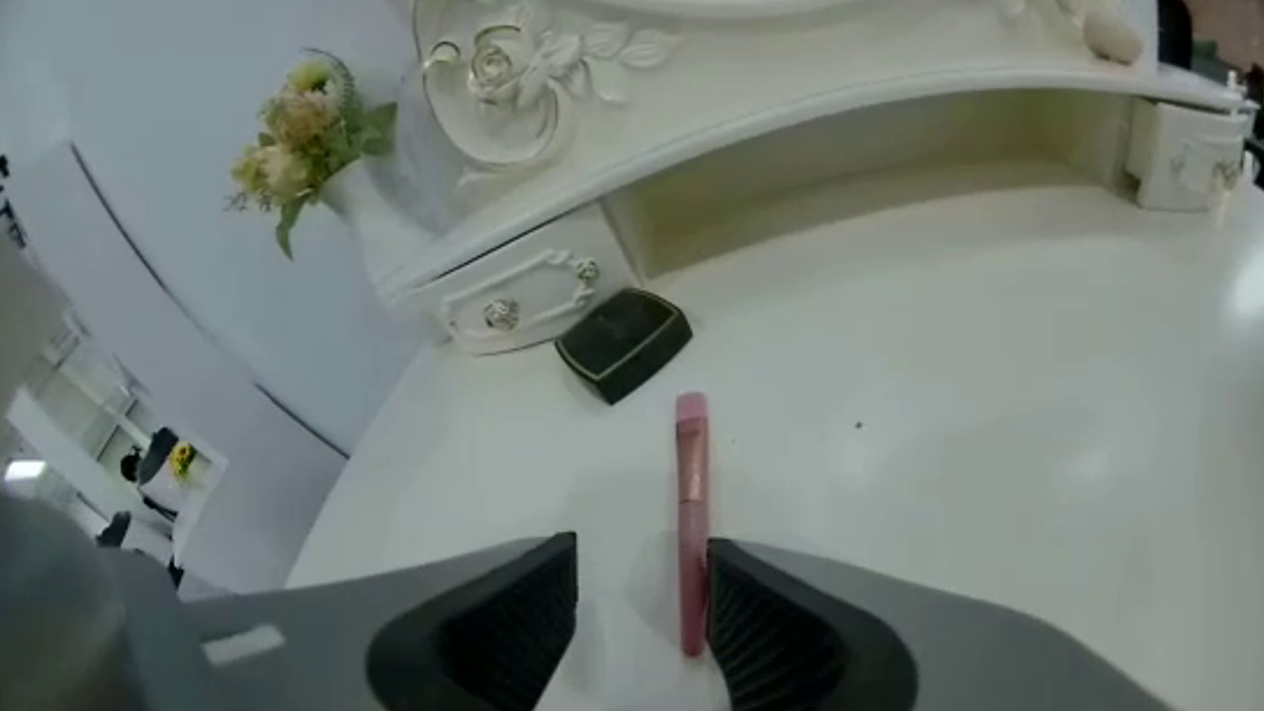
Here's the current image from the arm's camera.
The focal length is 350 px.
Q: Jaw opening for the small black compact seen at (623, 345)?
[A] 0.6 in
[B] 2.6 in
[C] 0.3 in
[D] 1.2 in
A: B
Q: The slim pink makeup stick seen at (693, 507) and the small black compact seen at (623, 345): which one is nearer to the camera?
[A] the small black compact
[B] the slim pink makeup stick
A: B
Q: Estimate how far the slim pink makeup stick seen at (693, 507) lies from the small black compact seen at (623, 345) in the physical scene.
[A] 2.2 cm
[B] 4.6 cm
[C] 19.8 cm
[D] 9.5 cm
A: D
